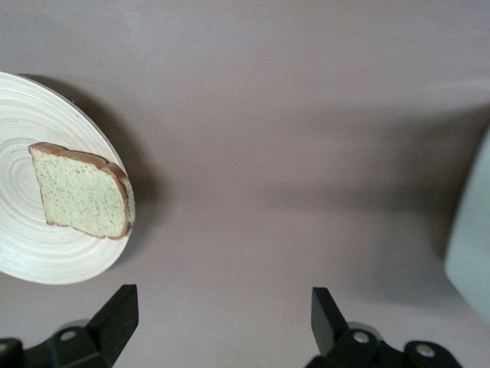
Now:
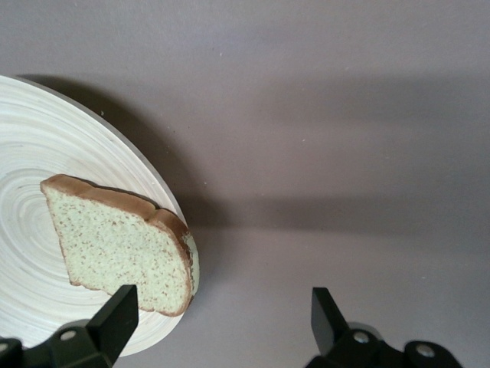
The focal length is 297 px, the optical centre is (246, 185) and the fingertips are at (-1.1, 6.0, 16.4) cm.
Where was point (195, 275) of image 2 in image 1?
[130, 206]
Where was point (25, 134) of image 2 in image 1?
[19, 113]
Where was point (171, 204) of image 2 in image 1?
[116, 159]
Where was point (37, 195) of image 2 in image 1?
[25, 157]
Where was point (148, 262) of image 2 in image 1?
[100, 198]
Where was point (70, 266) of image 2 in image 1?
[47, 209]
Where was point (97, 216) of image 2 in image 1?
[67, 168]
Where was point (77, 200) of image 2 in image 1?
[54, 157]
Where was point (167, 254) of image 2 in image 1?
[111, 190]
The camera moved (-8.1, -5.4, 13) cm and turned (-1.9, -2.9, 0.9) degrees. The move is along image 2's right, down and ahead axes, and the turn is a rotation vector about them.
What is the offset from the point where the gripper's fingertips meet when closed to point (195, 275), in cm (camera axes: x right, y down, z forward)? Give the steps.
Match in image 1: (130, 206)
Lens distortion: small
Corrected for the turn = (130, 206) rotated by (1.9, 2.9, -0.9) degrees = (147, 197)
Shift in y = 197 - 275 = -78 px
Pixels from centre = 197 - 185 = 12 px
Depth = (focal length · move down - pixels from centre · move ahead) / shift = (297 · (-5.4) - 12 · 13) / (-78) = (-1603.8 - 156) / (-78) = -1759.8 / (-78) = 22.6 cm
Right of the camera = (x - centre x) · depth / focal length = (195 - 246) · 22.6 / 297 = -3.9 cm
Down from the camera = (y - centre y) · depth / focal length = (275 - 185) · 22.6 / 297 = 6.8 cm
Offset = (right, down, depth) - fingertips = (-3.9, 6.8, 22.6) - (-1.1, 6.0, 16.4) = (-2.8, 0.8, 6.2) cm
Between the fingers? no
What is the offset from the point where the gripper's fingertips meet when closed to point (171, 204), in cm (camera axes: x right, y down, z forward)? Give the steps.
Match in image 1: (116, 159)
Lens distortion: small
Corrected for the turn = (116, 159) rotated by (1.9, 2.9, -0.9) degrees = (133, 152)
Shift in y = 152 - 204 = -52 px
Pixels from centre = 152 - 185 = -33 px
Depth = (focal length · move down - pixels from centre · move ahead) / shift = (297 · (-5.4) - (-33) · 13) / (-52) = (-1603.8 - (-429)) / (-52) = -1174.8 / (-52) = 22.6 cm
Right of the camera = (x - centre x) · depth / focal length = (171 - 246) · 22.6 / 297 = -5.7 cm
Down from the camera = (y - centre y) · depth / focal length = (204 - 185) · 22.6 / 297 = 1.4 cm
Offset = (right, down, depth) - fingertips = (-5.7, 1.4, 22.6) - (-1.1, 6.0, 16.4) = (-4.6, -4.6, 6.2) cm
Between the fingers? no
